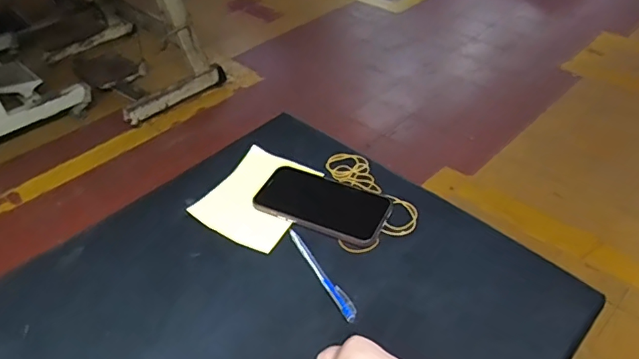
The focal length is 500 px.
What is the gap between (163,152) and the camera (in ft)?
6.312

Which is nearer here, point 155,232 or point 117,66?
point 155,232

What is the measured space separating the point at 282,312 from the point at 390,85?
1.759 meters

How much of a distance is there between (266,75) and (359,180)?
1692 millimetres

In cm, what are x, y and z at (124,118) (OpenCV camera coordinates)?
(-73.6, -22.8, 190.4)

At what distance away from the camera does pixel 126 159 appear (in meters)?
1.849

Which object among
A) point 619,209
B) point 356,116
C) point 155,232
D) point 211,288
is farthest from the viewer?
point 356,116

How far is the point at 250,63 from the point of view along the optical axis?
2.242m

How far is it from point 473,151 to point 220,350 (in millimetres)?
1649

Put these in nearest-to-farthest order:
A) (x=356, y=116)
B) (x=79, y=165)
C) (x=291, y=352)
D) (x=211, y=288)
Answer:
(x=291, y=352) → (x=211, y=288) → (x=79, y=165) → (x=356, y=116)

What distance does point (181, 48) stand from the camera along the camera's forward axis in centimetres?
200.1

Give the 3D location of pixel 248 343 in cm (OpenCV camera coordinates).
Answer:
(-6.9, 15.9, 47.4)

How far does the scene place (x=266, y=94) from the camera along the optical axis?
2227 millimetres

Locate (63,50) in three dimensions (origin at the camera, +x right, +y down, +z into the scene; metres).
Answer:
(-1.142, -0.573, 2.264)

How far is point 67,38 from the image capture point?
2378 millimetres

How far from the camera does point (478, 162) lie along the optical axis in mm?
1947

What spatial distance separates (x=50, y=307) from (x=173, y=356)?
0.147 metres

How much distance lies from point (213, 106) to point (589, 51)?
5.972 feet

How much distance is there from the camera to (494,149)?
1.936m

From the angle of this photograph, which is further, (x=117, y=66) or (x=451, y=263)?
(x=117, y=66)

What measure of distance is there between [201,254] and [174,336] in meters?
0.102

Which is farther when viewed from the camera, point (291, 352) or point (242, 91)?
point (242, 91)

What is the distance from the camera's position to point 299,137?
0.694 metres
